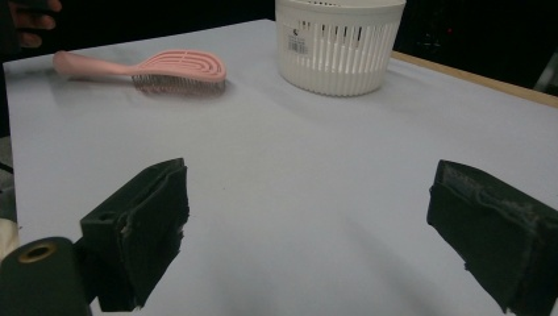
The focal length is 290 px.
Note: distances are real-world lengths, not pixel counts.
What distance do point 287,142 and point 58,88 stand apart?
322 millimetres

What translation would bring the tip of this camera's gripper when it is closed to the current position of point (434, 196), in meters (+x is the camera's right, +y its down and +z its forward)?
(0.038, 0.005, -0.028)

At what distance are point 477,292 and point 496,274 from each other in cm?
12.2

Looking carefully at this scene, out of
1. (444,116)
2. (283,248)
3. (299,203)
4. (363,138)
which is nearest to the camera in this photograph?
(283,248)

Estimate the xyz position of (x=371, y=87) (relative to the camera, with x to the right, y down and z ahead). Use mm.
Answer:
(114, -86, 351)

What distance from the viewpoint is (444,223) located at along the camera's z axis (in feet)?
0.266

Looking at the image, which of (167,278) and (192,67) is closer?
(167,278)

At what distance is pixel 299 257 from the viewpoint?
17.6cm

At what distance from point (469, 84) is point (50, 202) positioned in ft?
1.570

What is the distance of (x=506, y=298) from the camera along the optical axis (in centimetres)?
6.3

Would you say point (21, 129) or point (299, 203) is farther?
point (21, 129)

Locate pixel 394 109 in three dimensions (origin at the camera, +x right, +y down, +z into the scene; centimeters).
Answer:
(13.2, -5.4, 32.6)

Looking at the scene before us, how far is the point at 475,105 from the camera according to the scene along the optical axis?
1.093ft

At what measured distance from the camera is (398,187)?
22.5 cm

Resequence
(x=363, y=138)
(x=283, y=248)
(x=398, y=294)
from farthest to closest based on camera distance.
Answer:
(x=363, y=138) → (x=283, y=248) → (x=398, y=294)

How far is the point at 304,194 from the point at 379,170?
71mm

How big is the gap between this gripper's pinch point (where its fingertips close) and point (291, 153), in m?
0.149

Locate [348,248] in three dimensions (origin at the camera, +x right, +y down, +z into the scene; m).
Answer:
(0.044, 0.058, 0.181)

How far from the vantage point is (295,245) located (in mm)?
183

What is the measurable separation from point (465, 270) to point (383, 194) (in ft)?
0.232

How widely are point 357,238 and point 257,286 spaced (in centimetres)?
7.1

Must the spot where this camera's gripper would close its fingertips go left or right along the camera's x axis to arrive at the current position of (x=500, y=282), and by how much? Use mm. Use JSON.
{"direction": "right", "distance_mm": 41}

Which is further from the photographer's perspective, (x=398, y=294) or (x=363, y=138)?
(x=363, y=138)

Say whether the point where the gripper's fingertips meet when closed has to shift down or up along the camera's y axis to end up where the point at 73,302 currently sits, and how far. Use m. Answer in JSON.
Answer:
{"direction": "down", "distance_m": 0.018}

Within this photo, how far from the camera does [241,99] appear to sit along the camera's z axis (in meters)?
0.347

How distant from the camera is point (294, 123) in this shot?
303 millimetres

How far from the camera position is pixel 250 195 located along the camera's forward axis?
8.61 inches
